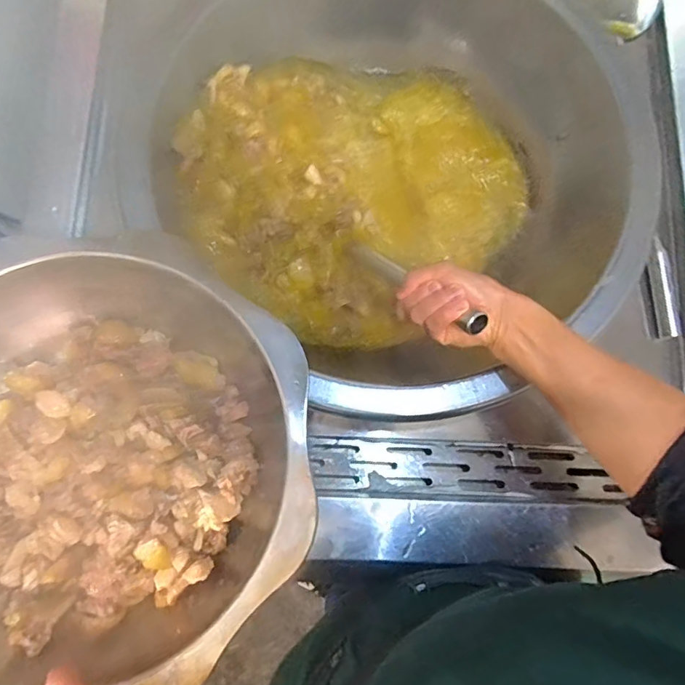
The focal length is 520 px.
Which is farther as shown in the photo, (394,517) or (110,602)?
(394,517)

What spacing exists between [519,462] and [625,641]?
0.364m

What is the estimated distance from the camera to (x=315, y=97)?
68.7 cm

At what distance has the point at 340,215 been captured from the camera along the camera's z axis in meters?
0.641

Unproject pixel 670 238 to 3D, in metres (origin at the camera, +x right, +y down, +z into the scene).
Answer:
(0.382, -0.120, 0.619)

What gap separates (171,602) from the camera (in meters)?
0.437

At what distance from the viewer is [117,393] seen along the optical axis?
0.498 metres

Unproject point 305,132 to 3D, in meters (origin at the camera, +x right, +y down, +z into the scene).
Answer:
(-0.048, -0.271, 0.678)

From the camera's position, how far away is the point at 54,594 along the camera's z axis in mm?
453

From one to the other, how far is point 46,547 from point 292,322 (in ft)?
1.082

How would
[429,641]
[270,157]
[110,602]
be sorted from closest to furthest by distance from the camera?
[429,641] < [110,602] < [270,157]

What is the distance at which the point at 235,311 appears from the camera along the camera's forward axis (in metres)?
0.442

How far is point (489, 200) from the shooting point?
70.6 centimetres

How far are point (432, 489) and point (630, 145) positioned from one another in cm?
44.6

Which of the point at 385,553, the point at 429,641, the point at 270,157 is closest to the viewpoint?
the point at 429,641

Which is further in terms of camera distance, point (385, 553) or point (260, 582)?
point (385, 553)

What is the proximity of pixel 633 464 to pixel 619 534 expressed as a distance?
0.428ft

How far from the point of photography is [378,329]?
62.7cm

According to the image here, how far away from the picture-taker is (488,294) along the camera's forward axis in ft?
1.600

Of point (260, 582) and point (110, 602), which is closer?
point (260, 582)

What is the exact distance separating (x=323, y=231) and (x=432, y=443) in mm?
282

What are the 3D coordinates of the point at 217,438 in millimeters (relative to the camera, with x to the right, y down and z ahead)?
(-120, 92, 487)

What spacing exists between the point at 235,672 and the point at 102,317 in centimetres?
113.2
